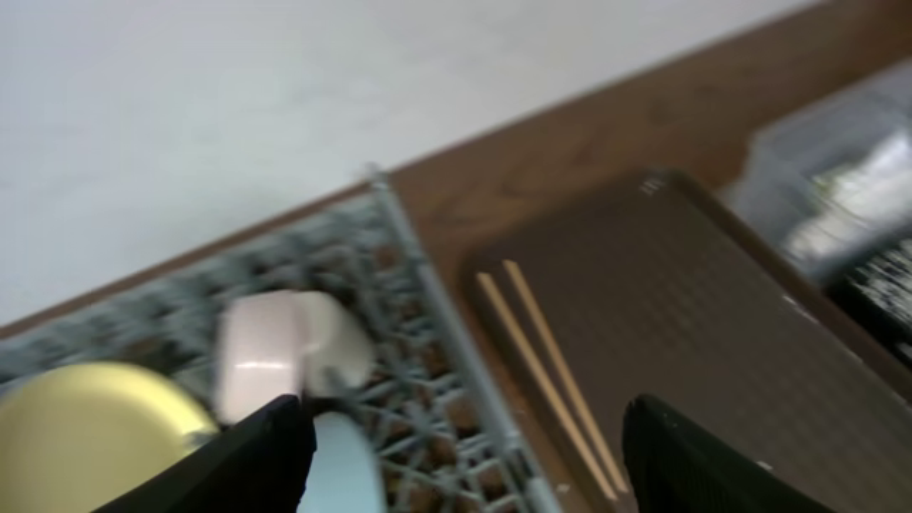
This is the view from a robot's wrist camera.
(1) For the next grasp on the brown tray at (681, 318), shift left or shift right? Reply in plain English.
Solution: To reach the brown tray, the hand has to go right.
(2) In this wrist-cam shot, should you move up or down to point straight at the yellow plate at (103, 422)? Reply in plain English.
Solution: Judging by the wrist camera, the tool tip reaches alignment with the yellow plate by moving down.
(3) Gripper needs to go left or right to reach the yellow plate? Reply in plain English.
Solution: To bring the tool in line with the yellow plate, nudge it left.
